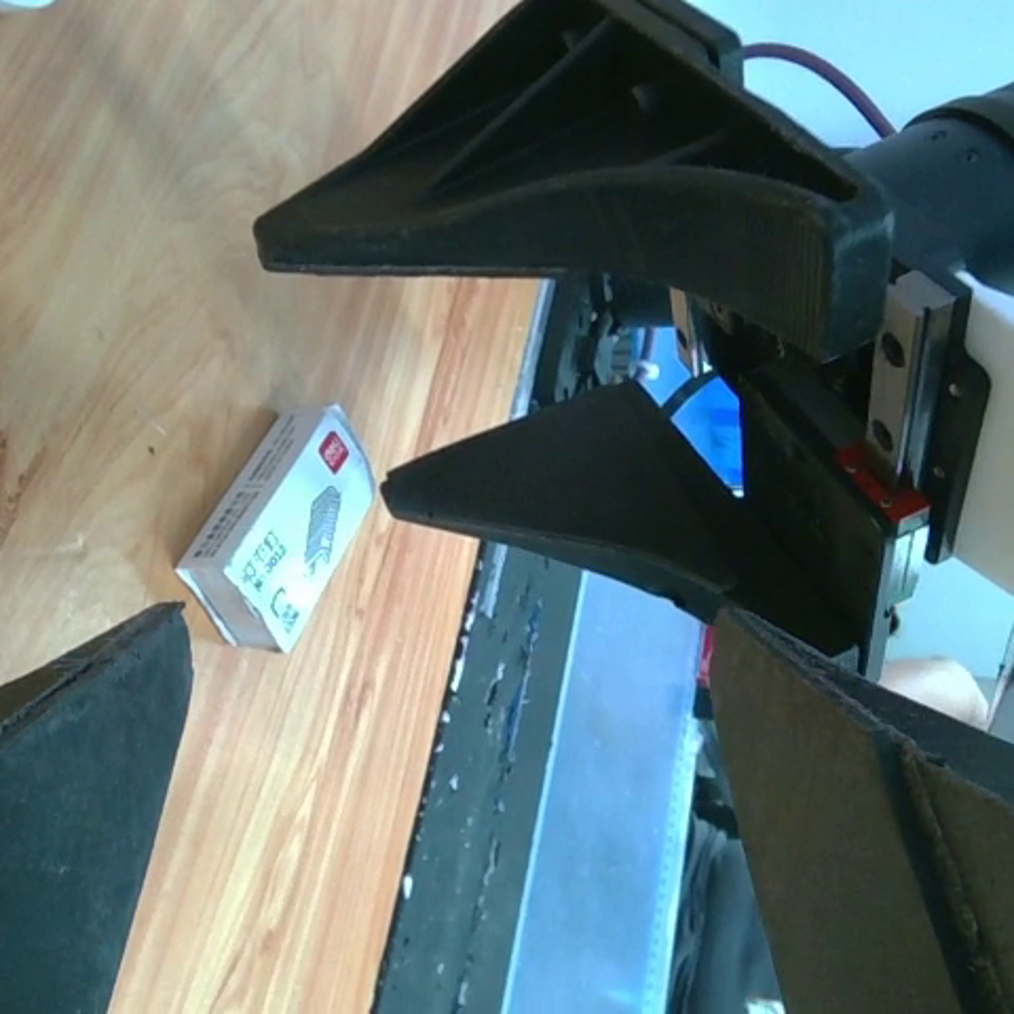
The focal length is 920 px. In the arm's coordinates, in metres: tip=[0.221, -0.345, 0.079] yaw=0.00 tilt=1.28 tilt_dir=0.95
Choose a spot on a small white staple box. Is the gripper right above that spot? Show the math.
Small white staple box: pixel (256, 569)
Going straight down, the gripper lands at: (446, 622)
Gap right in the image: about 0.028 m (as if seen from straight overhead; perspective puts the point's pixel left of the landing spot)
Gap up in the image: about 0.005 m
Image right, in the arm's axes = (cos(yaw), sin(yaw)) = (cos(0.00), sin(0.00)) = (1.000, 0.000)
Image up, in the arm's axes = (-sin(yaw), cos(yaw)) = (0.000, 1.000)
Move = gap right * image right + gap up * image up = 0.028 * (1.000, 0.000) + 0.005 * (0.000, 1.000) = (0.028, 0.005) m
Target = tip + move = (0.221, -0.345) + (0.028, 0.005) = (0.249, -0.340) m
Distance to move = sqrt(0.028^2 + 0.005^2) = 0.028 m
Lined up (within 0.02 m)? 0.028 >= 0.02, so no
